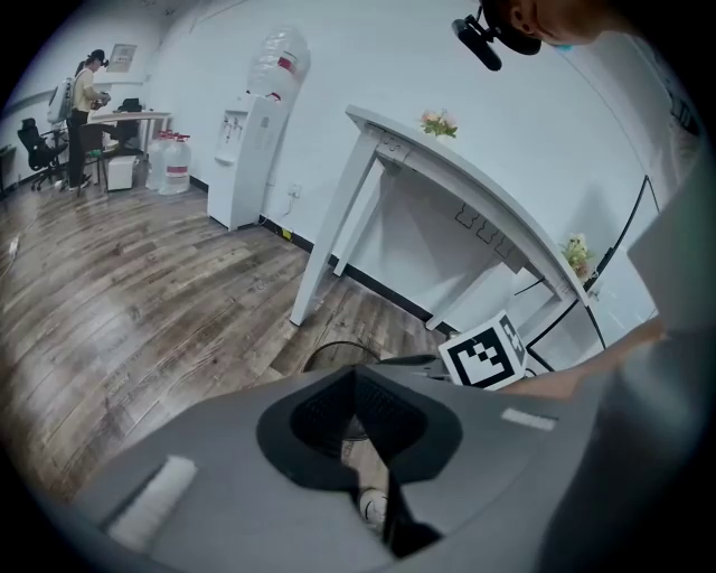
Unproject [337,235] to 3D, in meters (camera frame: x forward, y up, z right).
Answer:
(0.467, 0.139, -0.050)

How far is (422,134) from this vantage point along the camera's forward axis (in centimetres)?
26.6

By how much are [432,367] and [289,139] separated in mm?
1325

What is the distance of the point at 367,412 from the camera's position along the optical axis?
3.38 inches

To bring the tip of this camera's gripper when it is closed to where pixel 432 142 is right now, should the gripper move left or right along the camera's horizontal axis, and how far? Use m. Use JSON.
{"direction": "right", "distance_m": 0.152}

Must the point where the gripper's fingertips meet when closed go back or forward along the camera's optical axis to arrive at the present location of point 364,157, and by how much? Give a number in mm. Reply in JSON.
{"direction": "forward", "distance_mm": 225}

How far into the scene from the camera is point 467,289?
0.91 meters

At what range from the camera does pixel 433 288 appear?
1.04 m

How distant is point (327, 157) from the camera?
84.8cm

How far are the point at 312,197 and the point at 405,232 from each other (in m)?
0.62

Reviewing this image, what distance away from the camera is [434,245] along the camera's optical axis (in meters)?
0.92

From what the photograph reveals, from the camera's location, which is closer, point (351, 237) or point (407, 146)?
point (407, 146)

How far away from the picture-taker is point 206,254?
2.400ft

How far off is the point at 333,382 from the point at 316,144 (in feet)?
3.87

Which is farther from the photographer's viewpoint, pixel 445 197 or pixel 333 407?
pixel 445 197

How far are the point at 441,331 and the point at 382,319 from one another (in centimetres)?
54.1

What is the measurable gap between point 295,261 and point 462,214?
93.1 cm

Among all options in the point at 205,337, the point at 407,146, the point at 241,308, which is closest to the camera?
the point at 407,146

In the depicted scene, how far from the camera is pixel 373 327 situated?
2.959ft

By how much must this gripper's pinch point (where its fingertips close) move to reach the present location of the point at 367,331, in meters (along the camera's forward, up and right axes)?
(0.747, -0.196, 0.058)

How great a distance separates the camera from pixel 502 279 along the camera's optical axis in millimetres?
868

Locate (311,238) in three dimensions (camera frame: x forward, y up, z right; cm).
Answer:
(113.1, 31.7, -30.2)

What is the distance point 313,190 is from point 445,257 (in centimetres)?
91.6

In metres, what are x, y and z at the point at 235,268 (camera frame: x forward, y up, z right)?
(0.768, 0.085, -0.623)

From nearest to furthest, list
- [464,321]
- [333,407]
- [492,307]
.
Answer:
[333,407]
[492,307]
[464,321]

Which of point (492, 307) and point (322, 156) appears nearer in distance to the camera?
point (322, 156)

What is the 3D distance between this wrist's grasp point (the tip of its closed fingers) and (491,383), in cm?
12.4
